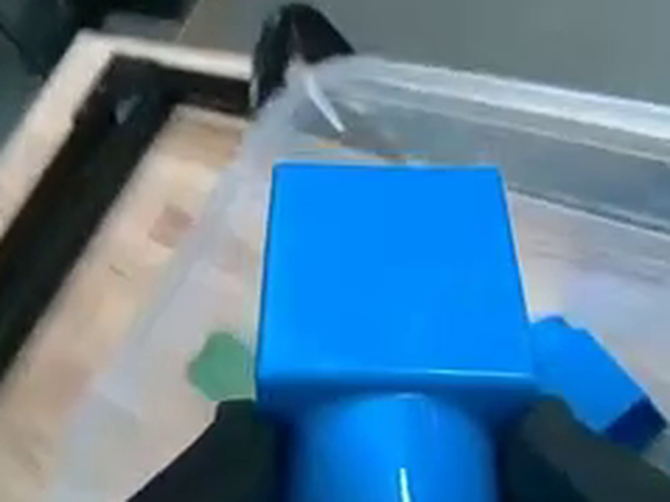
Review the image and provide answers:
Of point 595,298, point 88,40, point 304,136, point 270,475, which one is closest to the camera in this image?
point 270,475

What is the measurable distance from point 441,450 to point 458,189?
0.125 feet

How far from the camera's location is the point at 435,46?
186.4cm

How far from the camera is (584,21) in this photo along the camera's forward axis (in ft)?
5.520

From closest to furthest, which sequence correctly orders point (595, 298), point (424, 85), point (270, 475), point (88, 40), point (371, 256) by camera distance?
point (270, 475)
point (371, 256)
point (424, 85)
point (595, 298)
point (88, 40)

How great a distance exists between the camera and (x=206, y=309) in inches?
12.65

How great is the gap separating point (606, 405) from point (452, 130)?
4.54 inches

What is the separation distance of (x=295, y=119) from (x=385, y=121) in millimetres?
31

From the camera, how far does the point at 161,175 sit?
23.78 inches

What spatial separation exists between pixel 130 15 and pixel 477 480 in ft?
8.955

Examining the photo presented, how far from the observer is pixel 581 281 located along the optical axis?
39.3 cm

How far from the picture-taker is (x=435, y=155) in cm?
31.4

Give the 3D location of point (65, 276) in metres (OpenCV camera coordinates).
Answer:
(-0.182, 0.017, 0.609)

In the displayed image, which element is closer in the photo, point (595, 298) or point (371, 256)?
point (371, 256)

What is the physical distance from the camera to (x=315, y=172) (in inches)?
4.74

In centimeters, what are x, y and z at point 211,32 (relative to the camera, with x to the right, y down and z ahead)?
(-32.0, -56.3, 236.5)

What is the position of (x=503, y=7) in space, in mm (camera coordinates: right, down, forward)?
(330, -480, 1823)

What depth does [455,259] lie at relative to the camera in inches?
4.30

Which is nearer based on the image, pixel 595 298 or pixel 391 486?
pixel 391 486

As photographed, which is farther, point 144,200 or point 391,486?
point 144,200

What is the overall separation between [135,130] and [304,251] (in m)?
0.539

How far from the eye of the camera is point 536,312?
1.300ft
